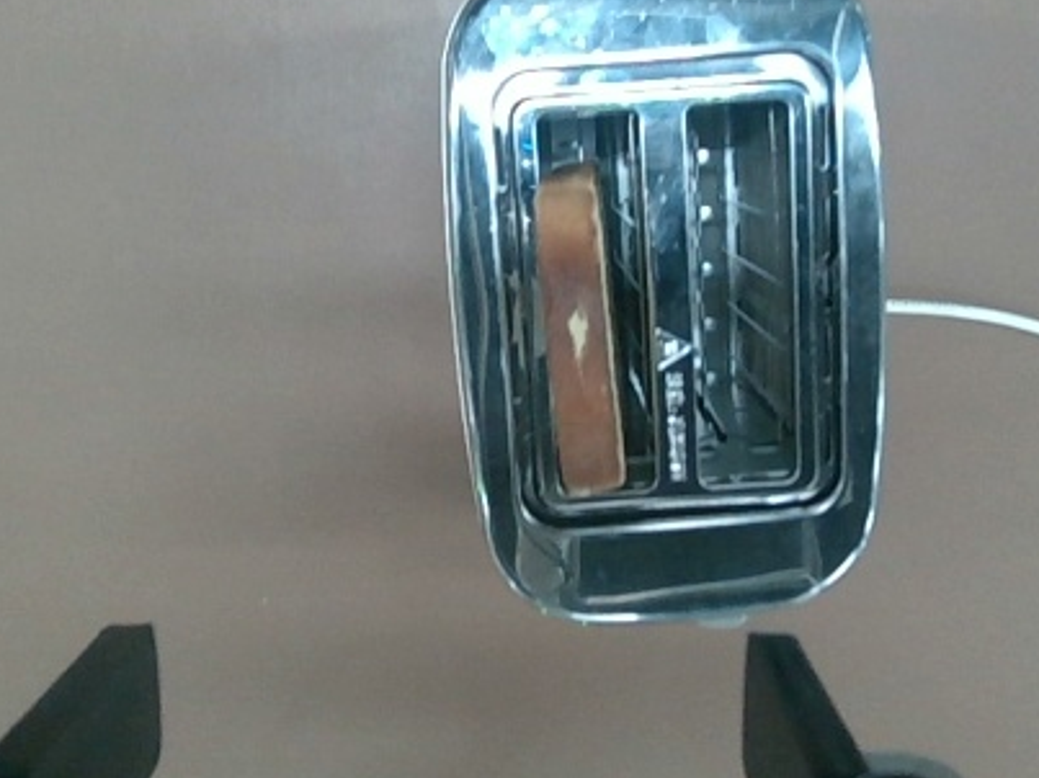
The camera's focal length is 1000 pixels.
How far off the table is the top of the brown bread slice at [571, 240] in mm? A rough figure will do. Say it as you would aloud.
Two hundred twenty-seven millimetres.
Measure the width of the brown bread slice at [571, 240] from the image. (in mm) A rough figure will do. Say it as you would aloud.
Twenty millimetres.
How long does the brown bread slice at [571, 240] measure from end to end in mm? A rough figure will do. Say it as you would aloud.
One hundred eight millimetres.
